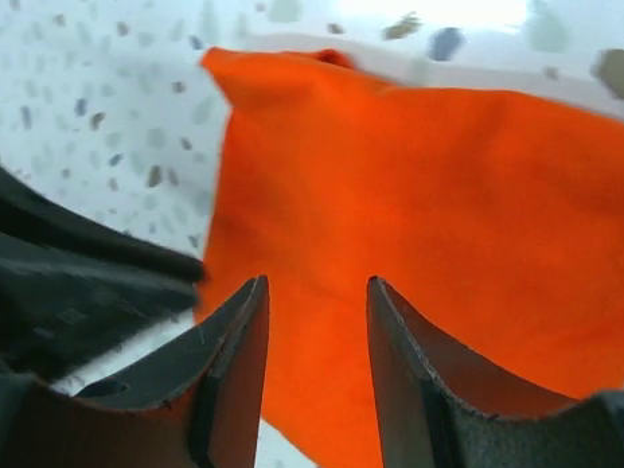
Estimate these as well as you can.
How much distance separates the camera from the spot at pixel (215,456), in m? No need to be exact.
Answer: approx. 0.08 metres
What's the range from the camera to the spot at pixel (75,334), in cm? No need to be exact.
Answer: approx. 22 centimetres
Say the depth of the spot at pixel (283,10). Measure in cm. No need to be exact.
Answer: approx. 27 centimetres
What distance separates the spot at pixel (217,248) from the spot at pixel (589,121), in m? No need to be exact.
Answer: approx. 0.21 metres
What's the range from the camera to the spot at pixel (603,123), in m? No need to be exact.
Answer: approx. 0.18 metres
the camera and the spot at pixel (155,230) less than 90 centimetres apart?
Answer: yes
